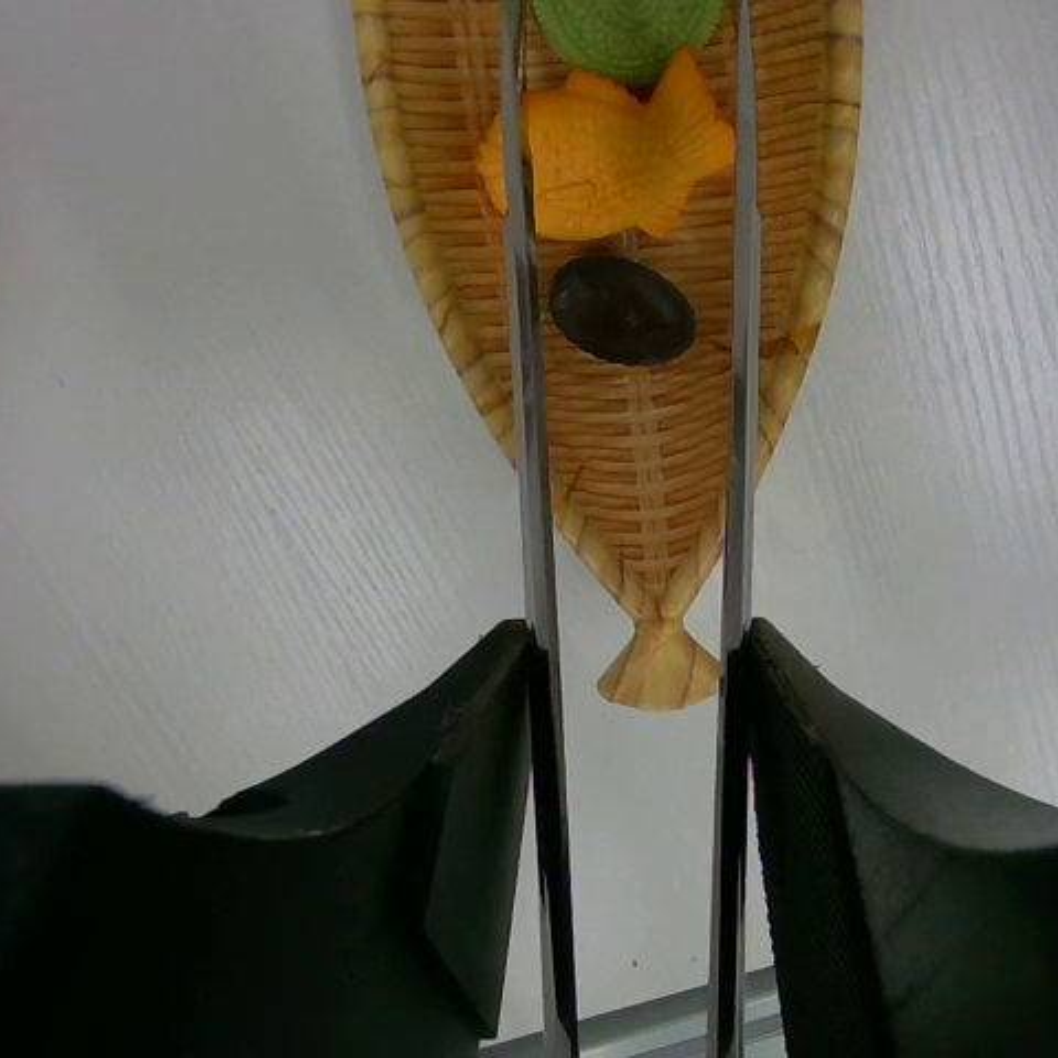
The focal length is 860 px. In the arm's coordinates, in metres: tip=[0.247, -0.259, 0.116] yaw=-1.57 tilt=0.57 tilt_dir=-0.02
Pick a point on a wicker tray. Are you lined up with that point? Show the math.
Wicker tray: at (640, 439)
Where the gripper would land: (632, 530)
Error right in the image ≈ 0.002 m
Error up in the image ≈ 0.019 m
Image right, in the arm's axes = (cos(yaw), sin(yaw)) = (cos(-1.57), sin(-1.57)) = (0.001, -1.000)
Image up, in the arm's axes = (-sin(yaw), cos(yaw)) = (1.000, 0.001)
Move = error right × image right + error up × image up = 0.002 × (0.001, -1.000) + 0.019 × (1.000, 0.001) = (0.019, -0.002) m
New position = tip + move = (0.247, -0.259) + (0.019, -0.002) = (0.266, -0.261) m
Length of the move = √(0.019² + (-0.002)²) = 0.019 m
Lined up (within 0.02 m)? 0.019 < 0.02, so yes
